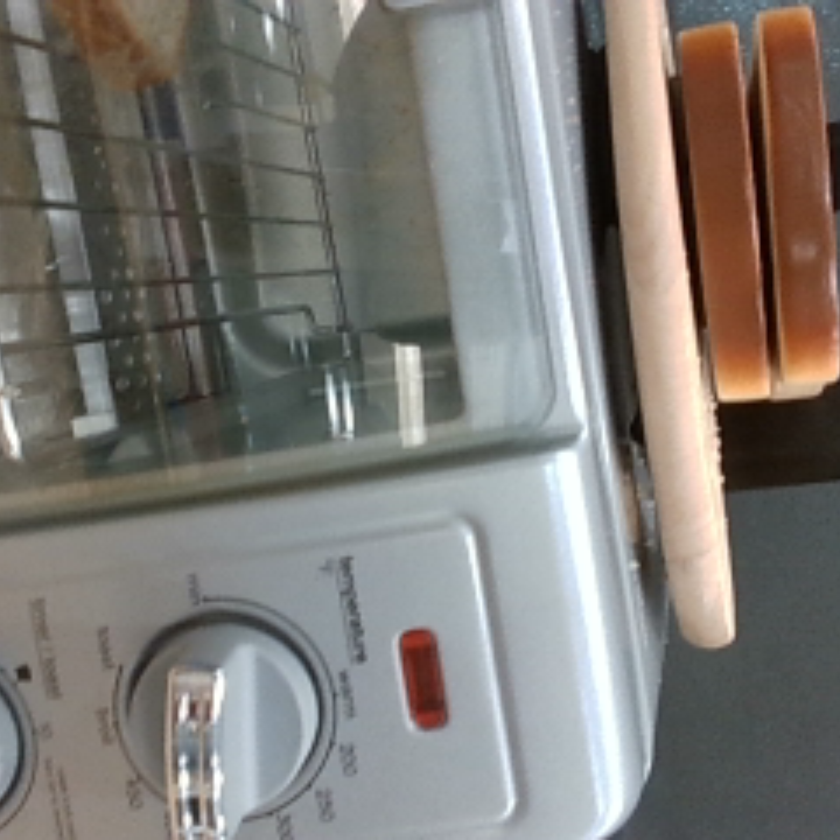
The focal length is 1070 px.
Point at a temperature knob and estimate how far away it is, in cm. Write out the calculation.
Position in the image: (222, 705)
Edges: (180, 631), (266, 803)
Apparent size = √((266 - 180)² + (803 - 631)²) = 192 px
Physical size ≈ 3.6 cm
Distance = focal length × physical size / apparent size = 1070 × 3.6 / 192 = 20.1 cm
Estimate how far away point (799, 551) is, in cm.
49.5
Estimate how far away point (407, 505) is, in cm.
20.1
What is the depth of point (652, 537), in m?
0.240
